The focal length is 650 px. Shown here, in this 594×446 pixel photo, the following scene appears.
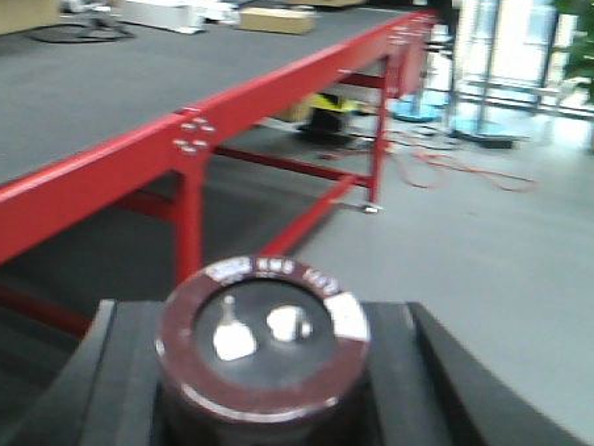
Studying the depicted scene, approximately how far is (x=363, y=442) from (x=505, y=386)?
0.022 metres

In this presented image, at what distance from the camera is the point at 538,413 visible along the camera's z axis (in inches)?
3.59

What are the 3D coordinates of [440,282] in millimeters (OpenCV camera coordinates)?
(546, 222, 2541)

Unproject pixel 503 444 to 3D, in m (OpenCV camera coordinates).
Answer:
(0.025, 0.027, 0.083)

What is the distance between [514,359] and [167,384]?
2222mm

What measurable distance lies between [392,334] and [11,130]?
3.151 feet

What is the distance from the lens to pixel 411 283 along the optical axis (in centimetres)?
252.6

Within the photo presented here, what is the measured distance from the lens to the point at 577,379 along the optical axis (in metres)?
2.087

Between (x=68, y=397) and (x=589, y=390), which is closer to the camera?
(x=68, y=397)

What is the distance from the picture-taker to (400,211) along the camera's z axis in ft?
10.102

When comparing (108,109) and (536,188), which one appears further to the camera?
(536,188)

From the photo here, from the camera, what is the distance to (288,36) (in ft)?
5.500

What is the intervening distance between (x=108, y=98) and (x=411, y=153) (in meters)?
2.889

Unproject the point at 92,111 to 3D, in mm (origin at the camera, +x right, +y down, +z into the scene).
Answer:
(-323, -177, 1003)

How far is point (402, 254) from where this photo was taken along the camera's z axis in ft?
8.939

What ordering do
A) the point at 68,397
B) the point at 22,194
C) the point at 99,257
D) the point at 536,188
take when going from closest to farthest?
the point at 68,397 < the point at 22,194 < the point at 99,257 < the point at 536,188

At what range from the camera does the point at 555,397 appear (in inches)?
79.37

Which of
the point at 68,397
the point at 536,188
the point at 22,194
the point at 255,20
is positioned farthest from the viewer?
the point at 536,188

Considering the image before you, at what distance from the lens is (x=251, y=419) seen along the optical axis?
88 millimetres

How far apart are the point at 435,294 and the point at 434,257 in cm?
27.5

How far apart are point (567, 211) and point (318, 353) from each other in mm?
3255

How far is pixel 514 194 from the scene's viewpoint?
327.1 cm

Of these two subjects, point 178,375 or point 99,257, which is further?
point 99,257
